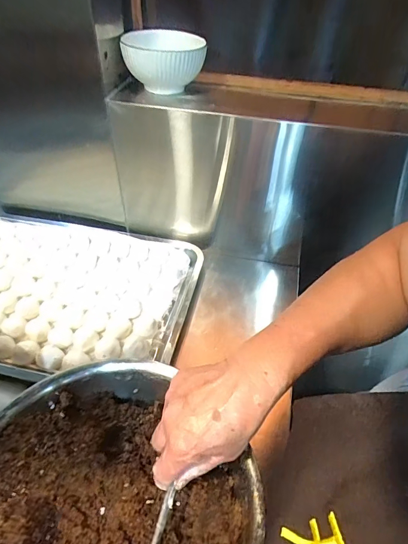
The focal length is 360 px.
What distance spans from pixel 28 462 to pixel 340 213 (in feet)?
1.652

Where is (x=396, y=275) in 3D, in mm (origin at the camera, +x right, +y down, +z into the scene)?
(158, 3, 297)

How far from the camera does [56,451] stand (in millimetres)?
328

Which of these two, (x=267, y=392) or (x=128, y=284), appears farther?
(x=128, y=284)

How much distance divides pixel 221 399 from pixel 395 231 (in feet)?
0.679

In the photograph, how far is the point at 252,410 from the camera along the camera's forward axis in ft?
0.859

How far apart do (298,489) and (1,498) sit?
25.8cm

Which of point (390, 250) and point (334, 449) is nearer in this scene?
point (334, 449)

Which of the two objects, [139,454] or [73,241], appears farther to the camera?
[73,241]

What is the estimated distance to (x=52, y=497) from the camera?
0.315 meters

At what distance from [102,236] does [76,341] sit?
0.224m

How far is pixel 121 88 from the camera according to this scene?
0.513m

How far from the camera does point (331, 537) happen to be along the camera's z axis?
0.167 metres

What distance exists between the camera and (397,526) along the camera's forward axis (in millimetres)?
146

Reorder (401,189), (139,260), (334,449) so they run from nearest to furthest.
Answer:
1. (334,449)
2. (401,189)
3. (139,260)

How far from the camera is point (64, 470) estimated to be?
1.050 ft

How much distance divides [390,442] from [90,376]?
0.287m

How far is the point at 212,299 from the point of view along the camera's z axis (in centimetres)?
58.0

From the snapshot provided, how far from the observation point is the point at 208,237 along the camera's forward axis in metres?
0.651

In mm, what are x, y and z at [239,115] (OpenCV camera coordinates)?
(48, -211, 486)

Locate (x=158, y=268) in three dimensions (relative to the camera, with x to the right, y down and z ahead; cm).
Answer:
(-7.7, -0.6, 61.2)

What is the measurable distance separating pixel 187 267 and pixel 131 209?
149mm

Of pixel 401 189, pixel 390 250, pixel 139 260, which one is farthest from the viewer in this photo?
pixel 139 260
